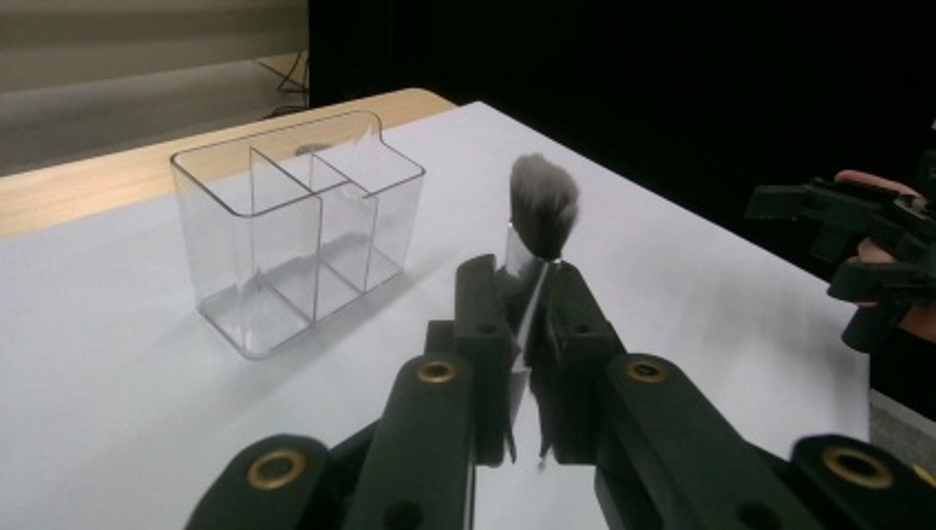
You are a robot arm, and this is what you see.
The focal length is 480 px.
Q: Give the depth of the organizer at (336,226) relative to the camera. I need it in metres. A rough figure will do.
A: 0.26
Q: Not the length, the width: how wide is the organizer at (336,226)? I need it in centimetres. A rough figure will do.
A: 13
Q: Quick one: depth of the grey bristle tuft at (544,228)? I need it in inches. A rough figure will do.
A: 3
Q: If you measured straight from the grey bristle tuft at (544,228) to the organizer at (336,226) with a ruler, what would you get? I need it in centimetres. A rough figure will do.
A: 19
